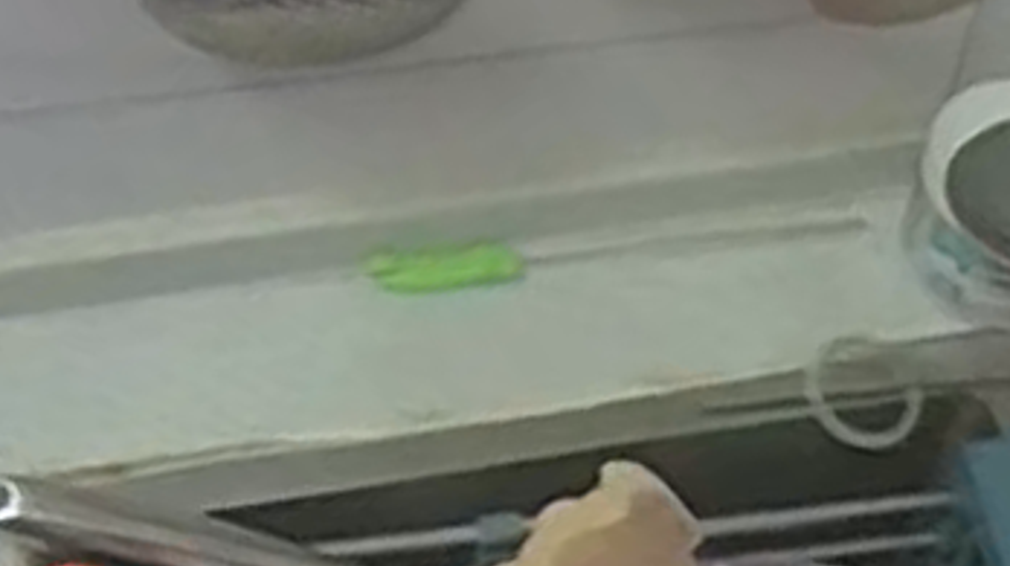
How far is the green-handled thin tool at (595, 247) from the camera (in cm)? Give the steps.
Opposite edges: (368, 279), (870, 222)
Physical size parallel to the image plane ≈ 21.1 cm
Size in the image = √((870 - 368)² + (279 - 222)²) = 505 px
Focal length ≈ 1870 px
Depth = focal length × physical size / size in the image = 1870 × 21.1 / 505 = 78.1 cm
